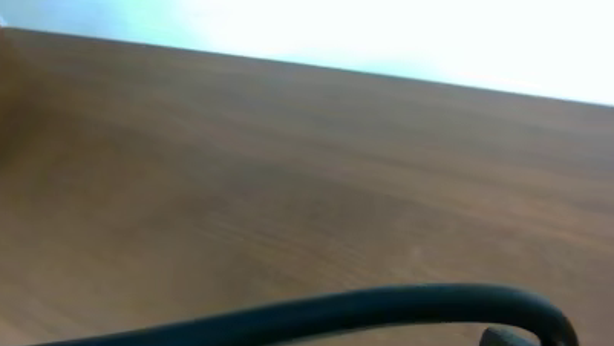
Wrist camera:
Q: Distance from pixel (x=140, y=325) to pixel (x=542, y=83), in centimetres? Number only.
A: 44.6
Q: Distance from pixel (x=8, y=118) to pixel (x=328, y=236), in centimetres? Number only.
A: 57.7
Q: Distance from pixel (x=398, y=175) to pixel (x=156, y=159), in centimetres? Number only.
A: 28.8
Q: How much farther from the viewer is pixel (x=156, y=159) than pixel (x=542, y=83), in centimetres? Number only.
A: 9.5
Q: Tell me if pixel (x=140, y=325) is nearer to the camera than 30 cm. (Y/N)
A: N
